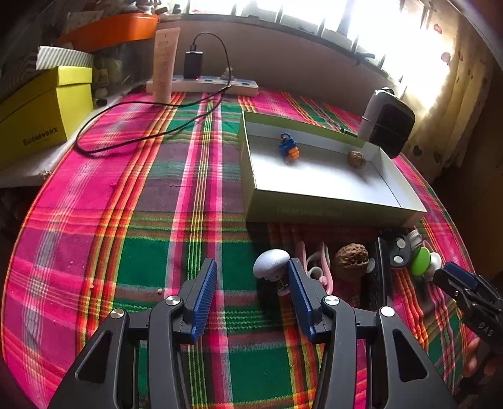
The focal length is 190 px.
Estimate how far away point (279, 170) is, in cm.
20.7
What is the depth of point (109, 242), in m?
0.118
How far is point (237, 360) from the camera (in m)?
0.091
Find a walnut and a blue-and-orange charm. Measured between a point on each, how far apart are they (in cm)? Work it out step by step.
Walnut: at (355, 158), depth ~ 24.3 cm
Blue-and-orange charm: at (289, 149), depth ~ 22.0 cm
Gap across the image ~ 10.5 cm
Depth gap = 24.3 - 22.0 = 2.3 cm
Total distance = sqrt(gap across the image**2 + depth gap**2) = sqrt(10.5**2 + 2.3**2) = 10.7 cm
